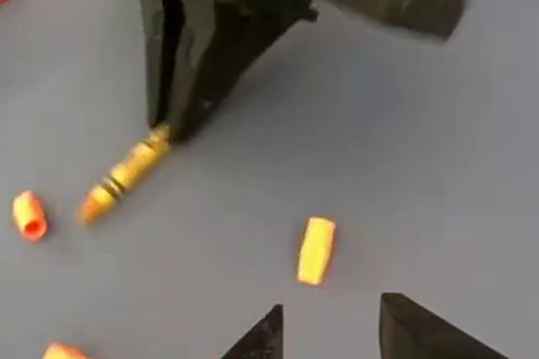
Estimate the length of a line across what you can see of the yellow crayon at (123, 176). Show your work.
Physical size ≈ 5.5 cm
Edge pixels: (79, 221), (169, 131)
Size in pixels = sqrt((169 - 79)^2 + (221 - 131)^2) = 127 px
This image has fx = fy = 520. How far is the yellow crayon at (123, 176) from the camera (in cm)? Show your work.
Distance = focal length * physical size / size in pixels = 520 * 5.5 / 127 = 22.5 cm
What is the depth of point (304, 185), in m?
0.219
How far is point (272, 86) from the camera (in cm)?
24.1
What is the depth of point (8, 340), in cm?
20.8
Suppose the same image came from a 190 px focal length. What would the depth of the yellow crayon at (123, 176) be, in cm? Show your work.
Distance = focal length * physical size / size in pixels = 190 * 5.5 / 127 = 8.2 cm
